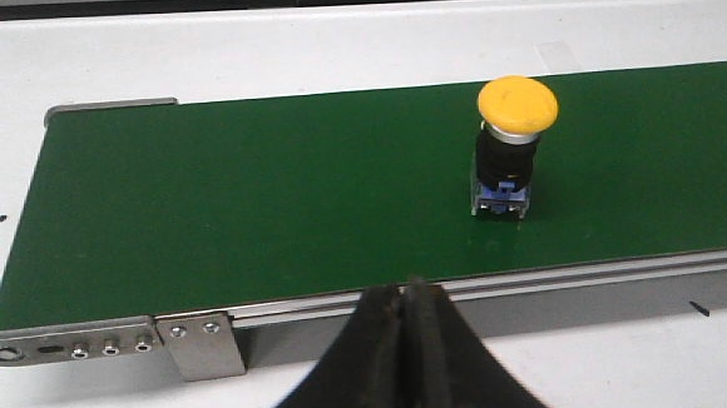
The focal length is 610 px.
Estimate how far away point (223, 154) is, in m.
0.36
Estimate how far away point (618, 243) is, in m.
0.33
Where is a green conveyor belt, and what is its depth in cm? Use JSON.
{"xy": [163, 209], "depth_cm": 33.7}
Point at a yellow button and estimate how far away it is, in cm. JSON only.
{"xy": [519, 105], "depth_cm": 28.3}
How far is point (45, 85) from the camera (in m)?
0.49
